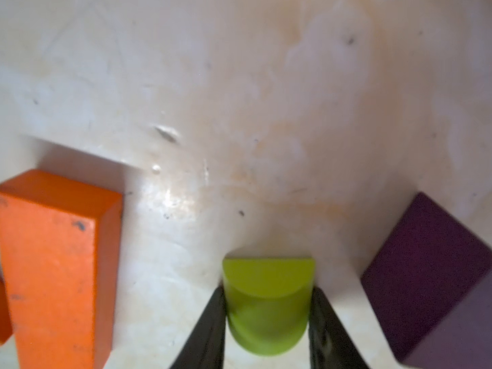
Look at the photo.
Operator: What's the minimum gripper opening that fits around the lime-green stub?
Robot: about 3.2 centimeters
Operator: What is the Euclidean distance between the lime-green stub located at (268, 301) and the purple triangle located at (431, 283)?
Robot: about 5.1 centimeters
